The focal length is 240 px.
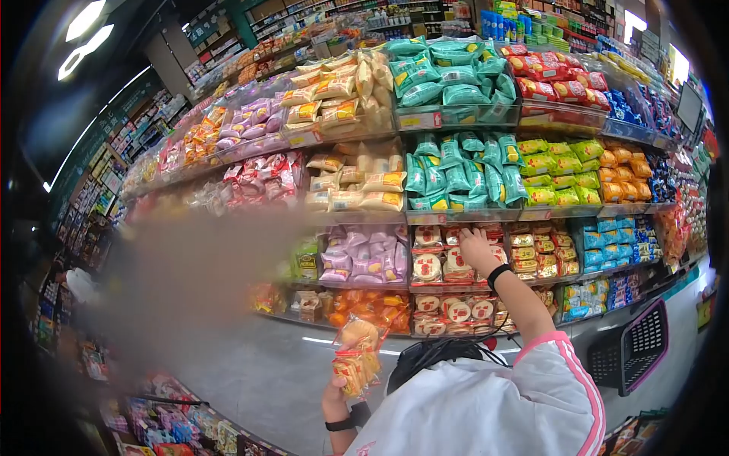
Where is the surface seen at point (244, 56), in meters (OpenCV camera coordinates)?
(-1.423, -1.850, 1.958)

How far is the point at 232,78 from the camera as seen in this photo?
2130mm

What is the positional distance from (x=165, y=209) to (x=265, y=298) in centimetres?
69.1

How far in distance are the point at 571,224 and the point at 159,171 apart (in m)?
1.761

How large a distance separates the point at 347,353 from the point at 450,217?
41.1 cm

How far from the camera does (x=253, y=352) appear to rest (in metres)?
1.525

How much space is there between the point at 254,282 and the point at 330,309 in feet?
1.276

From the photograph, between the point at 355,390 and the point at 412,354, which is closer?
the point at 355,390

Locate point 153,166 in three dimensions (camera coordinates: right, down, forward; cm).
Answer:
(-114.1, -26.8, 82.6)

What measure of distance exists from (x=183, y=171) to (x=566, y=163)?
131.9 centimetres

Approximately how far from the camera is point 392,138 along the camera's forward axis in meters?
0.628

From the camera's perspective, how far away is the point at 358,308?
30.65 inches

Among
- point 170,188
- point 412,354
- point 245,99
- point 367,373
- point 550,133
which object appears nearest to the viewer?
point 367,373

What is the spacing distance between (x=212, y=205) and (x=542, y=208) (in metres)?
1.043

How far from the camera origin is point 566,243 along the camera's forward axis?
56.9cm

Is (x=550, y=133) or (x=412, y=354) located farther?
(x=550, y=133)

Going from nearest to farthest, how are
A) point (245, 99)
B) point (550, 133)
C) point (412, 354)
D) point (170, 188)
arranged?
point (412, 354) → point (550, 133) → point (245, 99) → point (170, 188)

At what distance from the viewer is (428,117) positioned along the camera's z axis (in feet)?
1.572

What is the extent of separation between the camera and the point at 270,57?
6.279 feet

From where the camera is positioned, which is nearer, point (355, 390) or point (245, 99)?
point (355, 390)

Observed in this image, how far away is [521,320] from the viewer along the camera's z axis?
1.071 feet

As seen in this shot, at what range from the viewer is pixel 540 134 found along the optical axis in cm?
50.0

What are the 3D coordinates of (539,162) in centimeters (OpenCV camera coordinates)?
(42.1, -13.4, 45.3)
